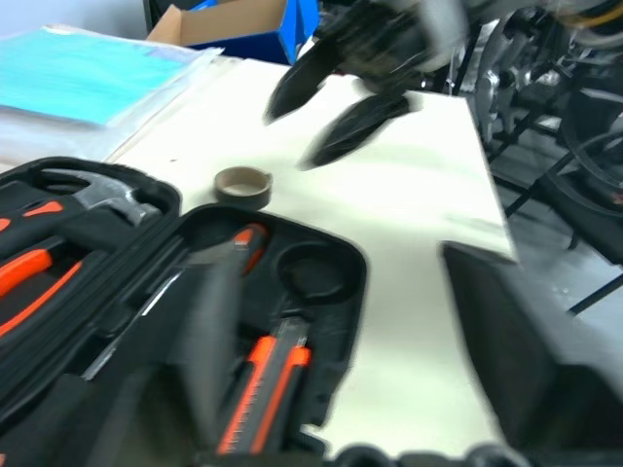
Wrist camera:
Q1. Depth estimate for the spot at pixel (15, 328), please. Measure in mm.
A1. 182 mm

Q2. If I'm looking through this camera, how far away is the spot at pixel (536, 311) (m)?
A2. 0.07 m

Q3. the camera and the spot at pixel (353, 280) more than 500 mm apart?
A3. No

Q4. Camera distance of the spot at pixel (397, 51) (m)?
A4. 0.23 m

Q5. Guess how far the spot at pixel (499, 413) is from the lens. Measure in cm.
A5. 8 cm

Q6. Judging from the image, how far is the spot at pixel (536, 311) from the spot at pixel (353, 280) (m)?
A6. 0.18 m

